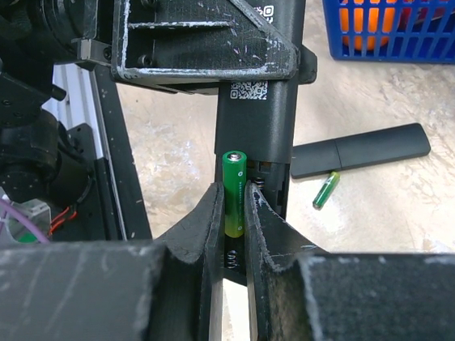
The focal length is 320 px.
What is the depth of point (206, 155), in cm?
40.7
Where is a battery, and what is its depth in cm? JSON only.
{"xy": [234, 159], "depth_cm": 13.3}
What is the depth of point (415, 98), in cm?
37.4
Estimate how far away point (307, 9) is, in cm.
48.2
